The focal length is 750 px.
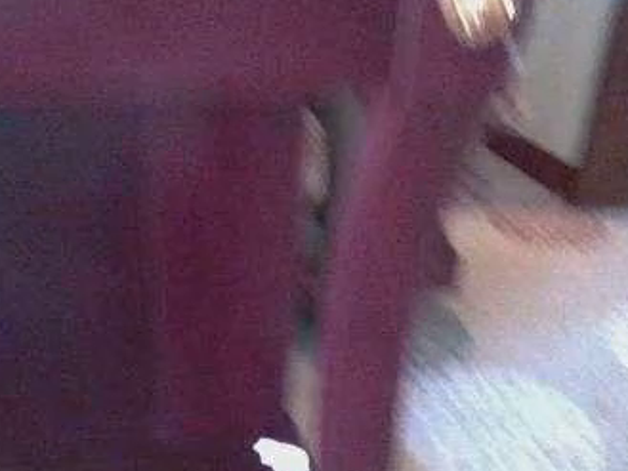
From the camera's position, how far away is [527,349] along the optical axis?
4.580ft

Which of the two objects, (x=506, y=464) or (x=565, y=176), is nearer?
(x=506, y=464)

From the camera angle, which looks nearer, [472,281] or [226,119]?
[226,119]

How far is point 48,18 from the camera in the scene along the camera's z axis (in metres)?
0.354

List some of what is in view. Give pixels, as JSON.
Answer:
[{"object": "scrap", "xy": [277, 452]}]

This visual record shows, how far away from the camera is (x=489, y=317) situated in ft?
4.909

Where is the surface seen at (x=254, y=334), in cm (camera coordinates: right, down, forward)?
(-7.7, 13.0, 96.3)

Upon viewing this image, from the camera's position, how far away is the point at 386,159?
45.2 cm

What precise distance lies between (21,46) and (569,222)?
1.781 m

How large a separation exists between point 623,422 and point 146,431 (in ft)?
2.543

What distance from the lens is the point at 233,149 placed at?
2.810 feet

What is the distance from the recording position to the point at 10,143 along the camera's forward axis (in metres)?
0.670

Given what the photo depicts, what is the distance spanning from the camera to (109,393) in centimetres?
93.2

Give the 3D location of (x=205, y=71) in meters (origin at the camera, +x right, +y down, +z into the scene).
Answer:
(-0.056, -0.083, 0.388)

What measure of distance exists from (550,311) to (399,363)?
1056mm

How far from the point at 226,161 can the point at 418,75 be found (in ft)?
1.522

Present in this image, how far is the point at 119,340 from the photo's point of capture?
0.911 meters

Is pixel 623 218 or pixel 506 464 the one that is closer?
pixel 506 464
